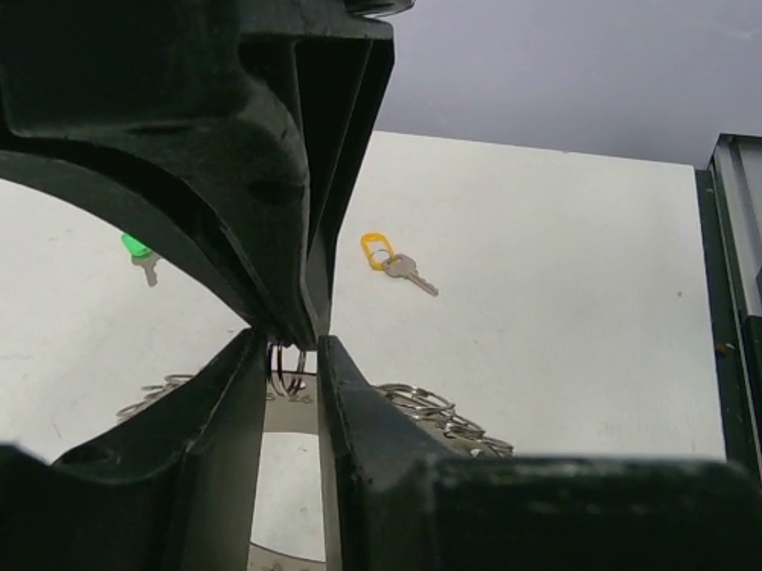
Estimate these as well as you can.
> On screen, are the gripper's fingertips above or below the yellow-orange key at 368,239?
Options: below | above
below
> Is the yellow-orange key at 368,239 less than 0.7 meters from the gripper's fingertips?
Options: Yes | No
Yes
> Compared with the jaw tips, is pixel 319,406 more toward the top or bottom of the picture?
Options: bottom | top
bottom
